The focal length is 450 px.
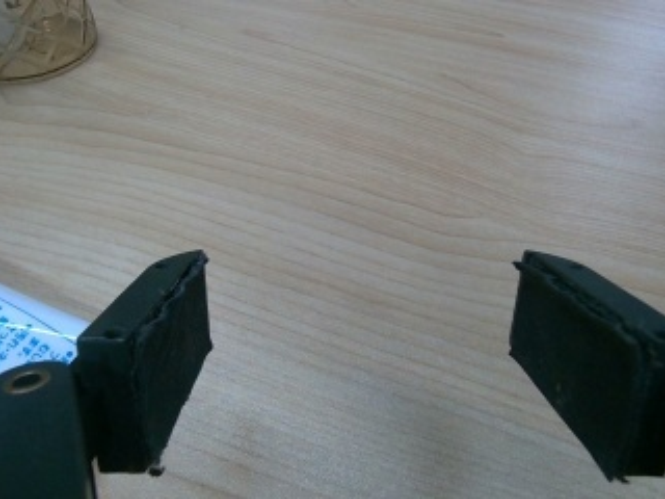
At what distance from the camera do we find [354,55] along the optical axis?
0.250m

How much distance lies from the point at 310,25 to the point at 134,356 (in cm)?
25.4

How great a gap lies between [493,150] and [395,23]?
11.9cm

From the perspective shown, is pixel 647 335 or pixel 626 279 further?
pixel 626 279

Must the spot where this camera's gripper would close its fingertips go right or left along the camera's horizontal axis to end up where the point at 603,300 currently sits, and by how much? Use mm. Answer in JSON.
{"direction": "right", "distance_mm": 40}

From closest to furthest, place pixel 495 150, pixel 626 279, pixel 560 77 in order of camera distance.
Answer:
pixel 626 279 < pixel 495 150 < pixel 560 77

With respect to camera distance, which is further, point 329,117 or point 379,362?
point 329,117

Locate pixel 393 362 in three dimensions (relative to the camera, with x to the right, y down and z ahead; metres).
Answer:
(0.019, 0.035, 0.142)

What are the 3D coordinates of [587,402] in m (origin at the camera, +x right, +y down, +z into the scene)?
(0.044, 0.027, 0.079)

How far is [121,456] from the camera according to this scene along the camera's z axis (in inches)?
2.60

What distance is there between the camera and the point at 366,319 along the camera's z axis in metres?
0.150

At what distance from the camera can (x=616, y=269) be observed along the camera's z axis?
0.552 ft

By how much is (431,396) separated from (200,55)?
212 mm

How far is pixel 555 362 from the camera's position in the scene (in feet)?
0.286

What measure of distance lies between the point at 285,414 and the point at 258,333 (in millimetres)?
28

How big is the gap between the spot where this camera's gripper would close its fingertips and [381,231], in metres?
0.064

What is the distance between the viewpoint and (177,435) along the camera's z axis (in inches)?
4.93

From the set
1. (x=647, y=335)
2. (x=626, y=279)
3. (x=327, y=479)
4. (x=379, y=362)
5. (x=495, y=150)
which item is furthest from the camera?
(x=495, y=150)

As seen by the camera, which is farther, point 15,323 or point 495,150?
point 495,150

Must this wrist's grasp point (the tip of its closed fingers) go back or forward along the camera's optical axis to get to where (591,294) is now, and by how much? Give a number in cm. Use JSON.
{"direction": "back", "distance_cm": 3.2}

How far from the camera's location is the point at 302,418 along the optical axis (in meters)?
0.130

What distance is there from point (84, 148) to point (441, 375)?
17.4 centimetres

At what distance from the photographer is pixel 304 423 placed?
129 mm

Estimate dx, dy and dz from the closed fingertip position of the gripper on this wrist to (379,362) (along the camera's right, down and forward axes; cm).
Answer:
(0.9, 2.9, 2.9)

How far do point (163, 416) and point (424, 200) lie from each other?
138 millimetres

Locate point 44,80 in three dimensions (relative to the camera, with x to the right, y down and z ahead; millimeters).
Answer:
(-147, -86, 225)

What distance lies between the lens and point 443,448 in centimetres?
12.7
